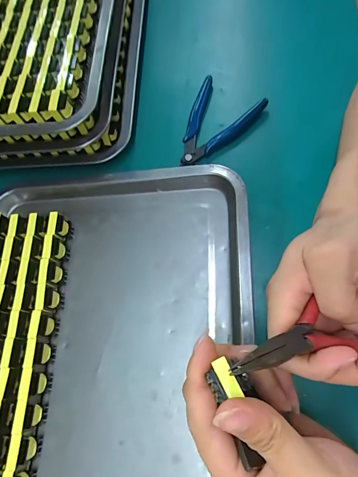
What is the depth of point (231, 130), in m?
0.344
